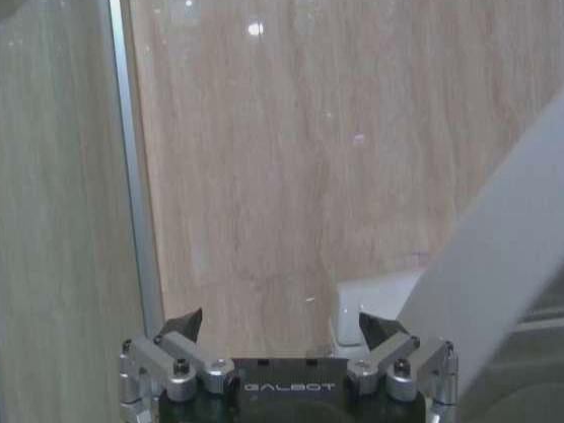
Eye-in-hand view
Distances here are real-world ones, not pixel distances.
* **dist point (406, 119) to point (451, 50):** 144 mm
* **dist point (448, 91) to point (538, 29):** 201 mm
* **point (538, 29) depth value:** 694 mm
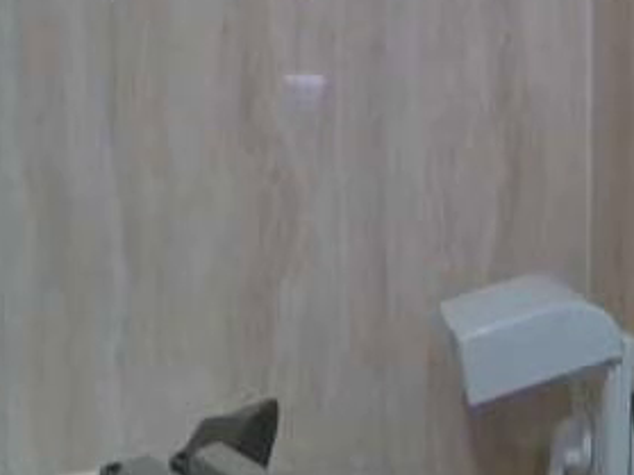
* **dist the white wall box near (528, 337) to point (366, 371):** 157 mm
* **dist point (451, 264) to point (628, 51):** 181 mm
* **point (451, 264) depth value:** 573 mm
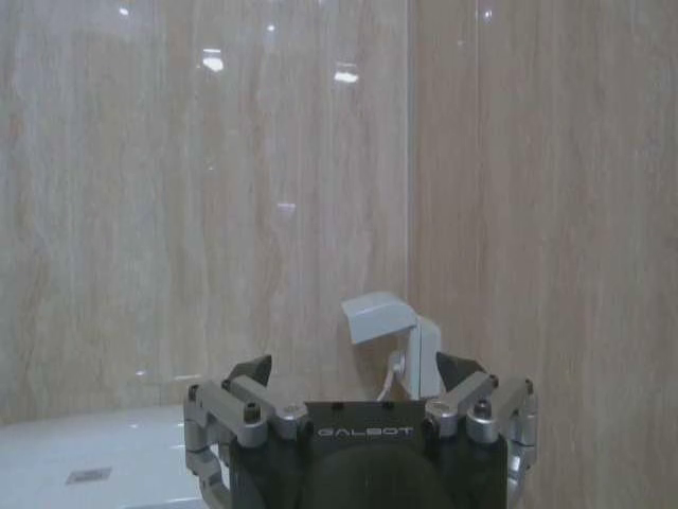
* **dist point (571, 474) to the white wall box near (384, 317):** 271 mm
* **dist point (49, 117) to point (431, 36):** 637 mm
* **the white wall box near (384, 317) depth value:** 514 mm
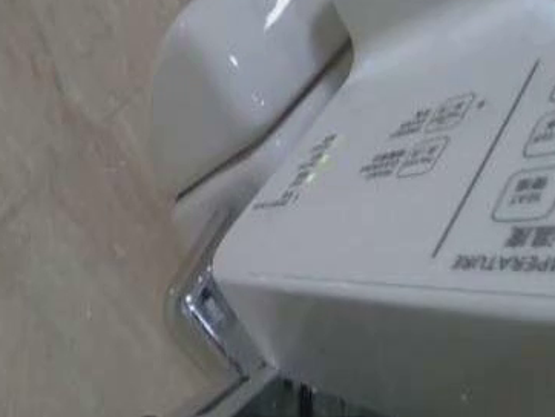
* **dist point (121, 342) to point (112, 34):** 259 mm
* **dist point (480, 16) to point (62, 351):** 460 mm
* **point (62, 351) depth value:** 489 mm
